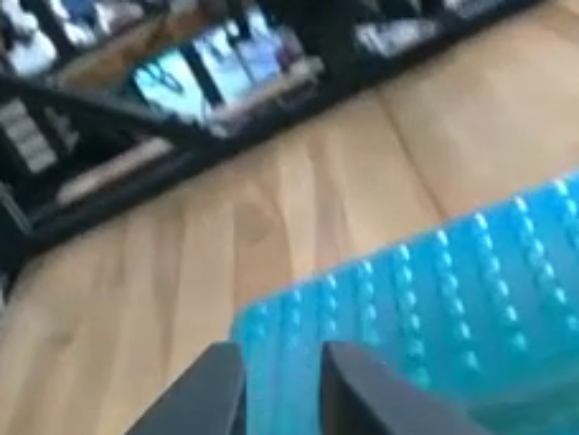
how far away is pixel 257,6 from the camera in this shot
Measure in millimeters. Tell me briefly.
The range from the camera to pixel 257,6 is 558 mm.
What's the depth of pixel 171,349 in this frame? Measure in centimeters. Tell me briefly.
Pixel 171,349 lies at roughly 51.7 cm from the camera.
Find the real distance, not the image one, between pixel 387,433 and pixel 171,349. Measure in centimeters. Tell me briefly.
The estimated distance from pixel 171,349 to pixel 387,433 is 44.9 cm.
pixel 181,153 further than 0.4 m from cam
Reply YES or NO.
YES.
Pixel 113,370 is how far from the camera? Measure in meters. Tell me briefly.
Pixel 113,370 has a depth from the camera of 0.530 m.
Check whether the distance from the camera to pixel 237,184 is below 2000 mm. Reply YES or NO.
YES.
